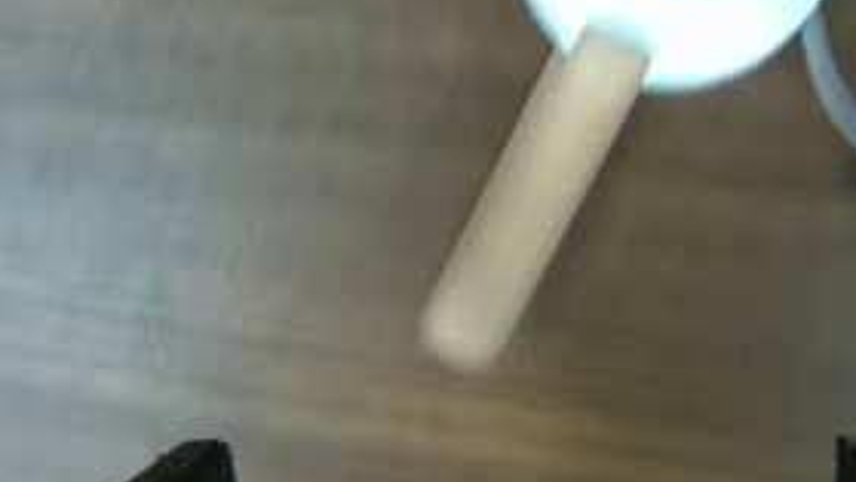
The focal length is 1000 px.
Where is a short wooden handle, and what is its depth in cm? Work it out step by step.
Position in the image: (587, 87)
Endpoints: (443, 362), (615, 36)
Span in pixels = √((615 − 443)² + (362 − 36)²) = 369 px
True span ≈ 5.9 cm
Depth = focal length × true span ÷ span in pixels = 1000 × 5.9 ÷ 369 = 16.0 cm
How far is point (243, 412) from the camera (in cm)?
18.4
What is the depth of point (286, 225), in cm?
17.1
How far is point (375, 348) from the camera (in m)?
0.18
